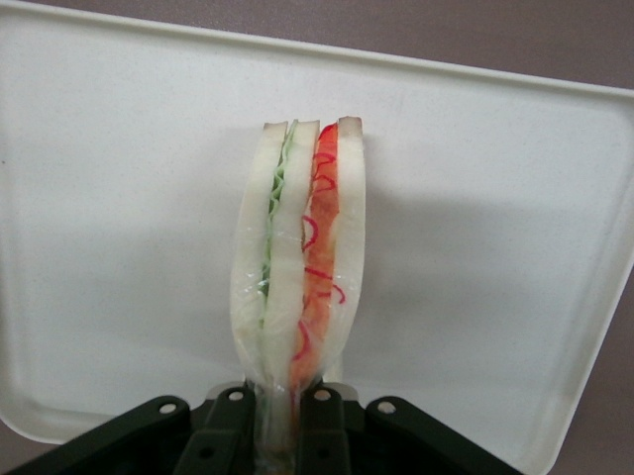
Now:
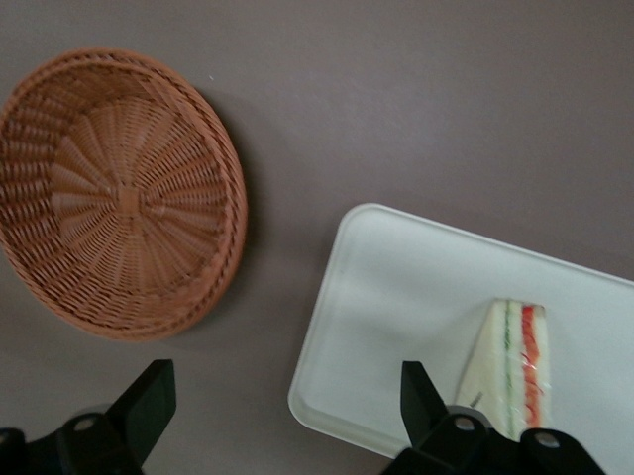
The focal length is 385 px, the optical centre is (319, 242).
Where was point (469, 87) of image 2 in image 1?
out of view
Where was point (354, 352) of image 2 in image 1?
[83, 306]
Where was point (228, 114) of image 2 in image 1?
out of view
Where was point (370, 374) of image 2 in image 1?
[123, 336]
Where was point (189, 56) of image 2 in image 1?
out of view
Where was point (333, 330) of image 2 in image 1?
[34, 275]
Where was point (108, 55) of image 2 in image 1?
out of view
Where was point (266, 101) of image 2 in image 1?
out of view
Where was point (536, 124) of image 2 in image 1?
out of view
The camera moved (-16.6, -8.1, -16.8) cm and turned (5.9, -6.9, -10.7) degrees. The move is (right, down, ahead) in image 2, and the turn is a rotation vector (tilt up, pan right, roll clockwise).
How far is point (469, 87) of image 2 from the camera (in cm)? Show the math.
In image 1: out of view, so can't triangulate
Estimated depth: about 35.9 cm
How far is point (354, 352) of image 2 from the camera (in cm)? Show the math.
In image 1: (83, 306)
Lens distortion: small
Corrected for the turn = (83, 306) rotated by (-5.9, 6.9, 10.7) degrees = (129, 303)
Shift in x = 129 - 354 = -225 px
Pixels from centre = 129 - 319 = -190 px
Depth = (focal length * move right - pixels from centre * move ahead) / shift = (385 * (-16.6) - (-190) * (-16.8)) / (-225) = (-6391 - 3192) / (-225) = -9583 / (-225) = 42.6 cm
